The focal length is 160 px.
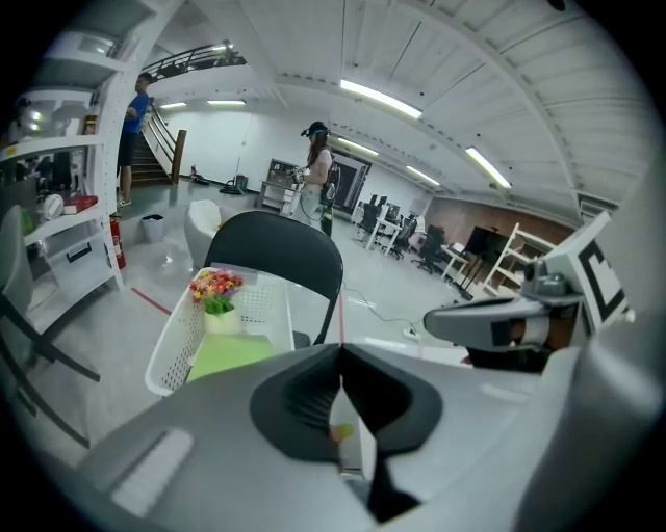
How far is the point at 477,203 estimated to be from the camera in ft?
12.155

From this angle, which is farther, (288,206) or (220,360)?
(288,206)

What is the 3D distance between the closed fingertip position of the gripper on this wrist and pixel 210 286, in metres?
0.353

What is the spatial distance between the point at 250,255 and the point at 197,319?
0.794 feet

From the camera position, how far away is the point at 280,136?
3.109 metres

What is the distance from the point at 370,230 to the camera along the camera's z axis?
11.348 feet

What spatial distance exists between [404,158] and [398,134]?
1178mm

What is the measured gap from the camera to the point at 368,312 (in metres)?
1.527

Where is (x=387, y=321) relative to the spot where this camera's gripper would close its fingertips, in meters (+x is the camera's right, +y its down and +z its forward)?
(0.490, 0.505, 1.383)

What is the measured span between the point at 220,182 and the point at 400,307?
518.5 centimetres

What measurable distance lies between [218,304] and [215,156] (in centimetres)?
516.0

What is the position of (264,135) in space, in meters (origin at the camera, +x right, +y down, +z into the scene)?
(-1.848, -3.310, 3.063)

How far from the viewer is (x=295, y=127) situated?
9.957ft

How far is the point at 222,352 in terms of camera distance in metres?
0.266

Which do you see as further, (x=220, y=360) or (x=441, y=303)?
(x=441, y=303)

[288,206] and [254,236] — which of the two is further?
[288,206]

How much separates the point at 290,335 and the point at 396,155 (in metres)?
5.456

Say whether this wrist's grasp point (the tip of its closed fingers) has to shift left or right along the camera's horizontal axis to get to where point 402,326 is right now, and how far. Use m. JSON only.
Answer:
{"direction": "right", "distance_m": 0.646}

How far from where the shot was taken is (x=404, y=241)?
365.3 cm

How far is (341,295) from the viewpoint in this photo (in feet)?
5.345

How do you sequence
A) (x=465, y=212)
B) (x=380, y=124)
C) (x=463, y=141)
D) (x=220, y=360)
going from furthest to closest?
(x=465, y=212) → (x=380, y=124) → (x=463, y=141) → (x=220, y=360)

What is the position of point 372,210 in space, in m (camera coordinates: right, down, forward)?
(0.765, -1.267, 3.391)

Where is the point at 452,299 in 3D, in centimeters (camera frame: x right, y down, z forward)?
(227.3, 67.1, 269.8)

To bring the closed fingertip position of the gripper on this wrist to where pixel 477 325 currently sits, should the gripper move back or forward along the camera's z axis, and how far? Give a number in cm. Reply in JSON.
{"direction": "back", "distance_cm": 2.3}

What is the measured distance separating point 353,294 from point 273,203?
3360mm

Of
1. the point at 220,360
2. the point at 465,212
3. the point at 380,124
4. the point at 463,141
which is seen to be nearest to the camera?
the point at 220,360

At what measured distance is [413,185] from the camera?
5.440 meters
